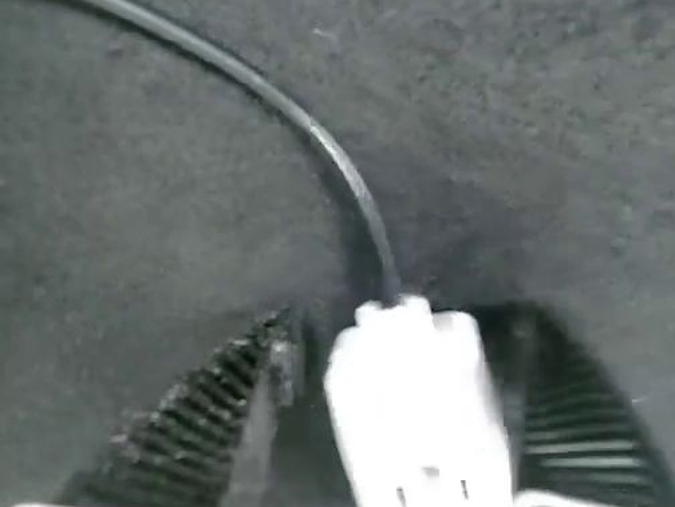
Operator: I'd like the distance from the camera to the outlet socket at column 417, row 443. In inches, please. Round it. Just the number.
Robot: 4
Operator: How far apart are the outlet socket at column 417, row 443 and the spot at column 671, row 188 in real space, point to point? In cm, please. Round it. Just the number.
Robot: 7
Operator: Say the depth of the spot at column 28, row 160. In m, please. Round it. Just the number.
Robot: 0.11
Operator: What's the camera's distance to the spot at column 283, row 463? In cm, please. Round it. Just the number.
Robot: 14
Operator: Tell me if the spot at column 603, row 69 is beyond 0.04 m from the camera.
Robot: yes
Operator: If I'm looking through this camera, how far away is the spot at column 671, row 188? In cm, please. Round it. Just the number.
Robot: 11
